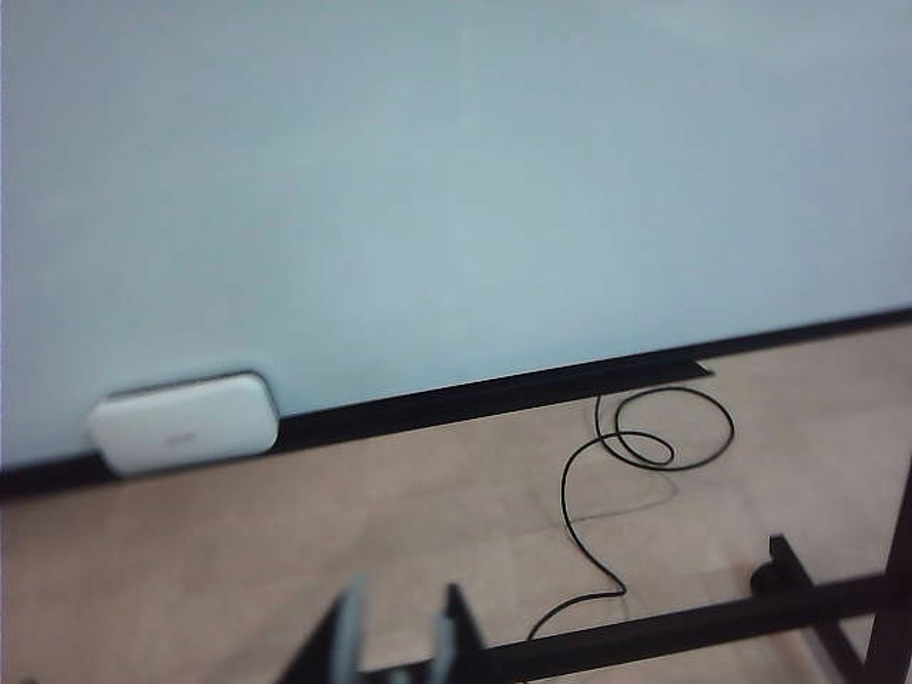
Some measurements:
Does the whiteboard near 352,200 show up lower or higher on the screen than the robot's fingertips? higher
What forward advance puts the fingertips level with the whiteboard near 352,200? 13.8in
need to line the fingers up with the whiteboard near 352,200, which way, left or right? left
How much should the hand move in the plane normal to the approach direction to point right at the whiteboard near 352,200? left 2.8in and down 2.5in
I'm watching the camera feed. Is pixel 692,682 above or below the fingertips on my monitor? below
